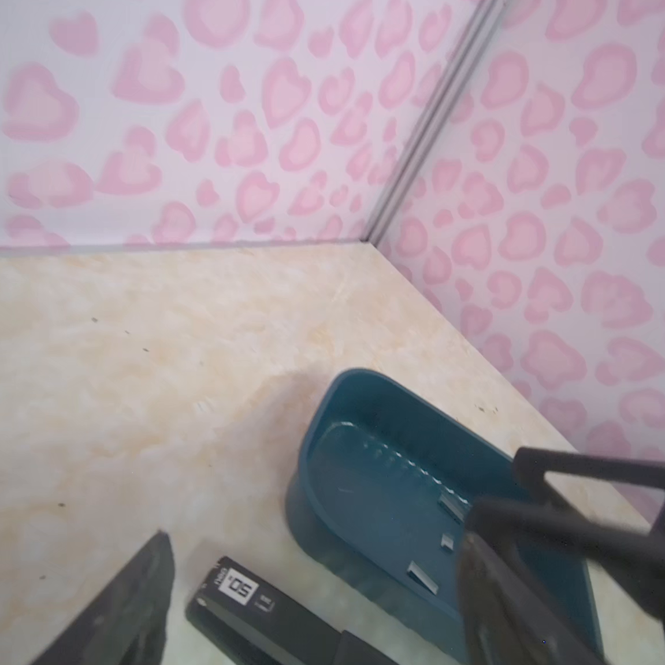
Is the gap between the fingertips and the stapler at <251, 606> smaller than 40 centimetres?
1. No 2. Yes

2.

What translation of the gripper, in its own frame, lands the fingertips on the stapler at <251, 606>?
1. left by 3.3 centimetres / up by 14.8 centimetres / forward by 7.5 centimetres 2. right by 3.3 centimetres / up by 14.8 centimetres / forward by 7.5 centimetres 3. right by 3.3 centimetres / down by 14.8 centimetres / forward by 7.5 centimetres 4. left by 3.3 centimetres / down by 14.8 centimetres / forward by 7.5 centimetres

4.

